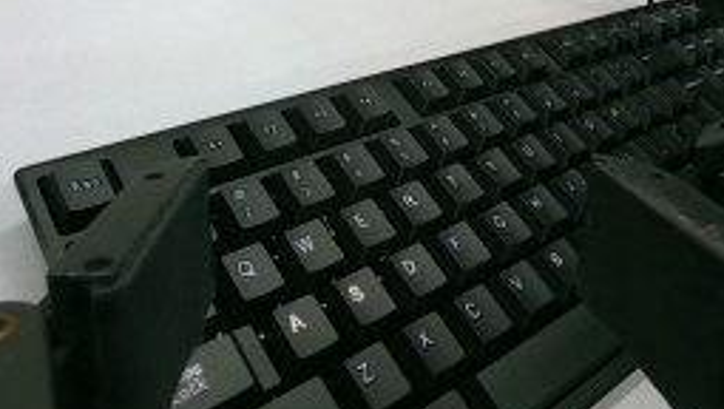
Tell me the distance between the camera and pixel (628, 245). [mm] Return JSON. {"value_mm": 89}
How much distance lies between pixel (259, 4) and pixel (242, 288), point to point in mm? Return JSON. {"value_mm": 154}
How big is the depth gap between pixel (149, 78) and pixel (242, 288) in mm? Return JSON. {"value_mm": 63}
